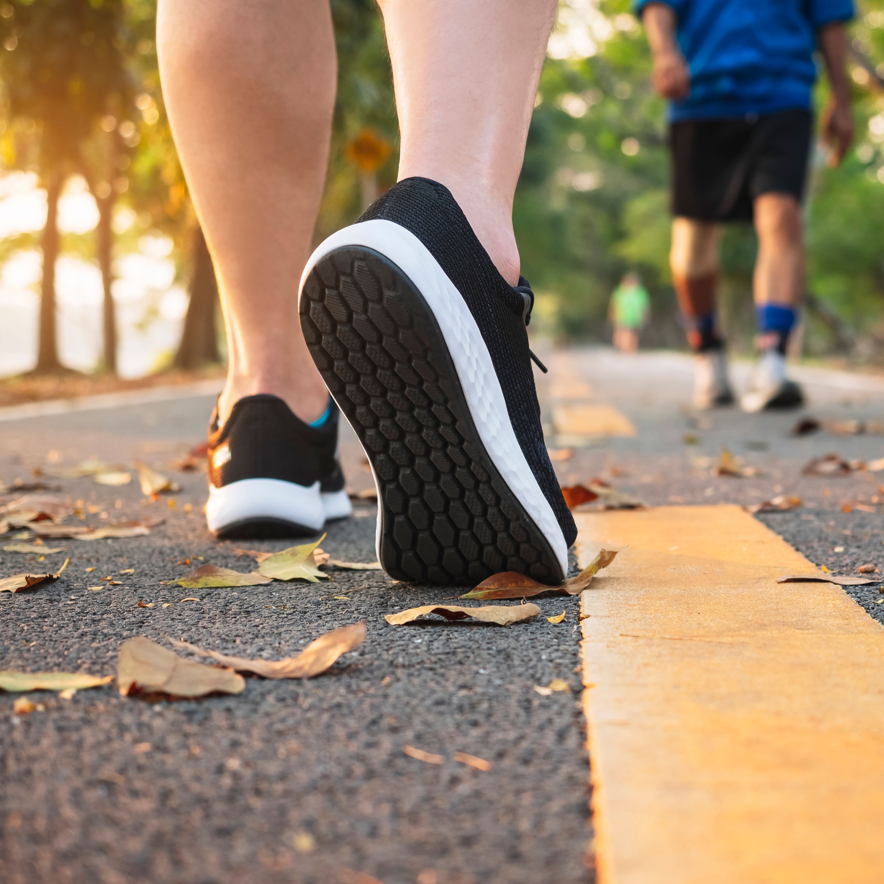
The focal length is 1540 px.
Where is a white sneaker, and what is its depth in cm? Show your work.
Pixel: (771, 385)
Endpoints: (762, 410), (778, 351)
Size in the image = √((778 − 762)² + (410 − 351)²) = 61 px
True size ≈ 12.0 cm
Depth = focal length × true size / size in the image = 1540 × 12.0 / 61 = 303.0 cm
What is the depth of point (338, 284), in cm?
107.3
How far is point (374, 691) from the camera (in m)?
0.93
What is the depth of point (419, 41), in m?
1.18
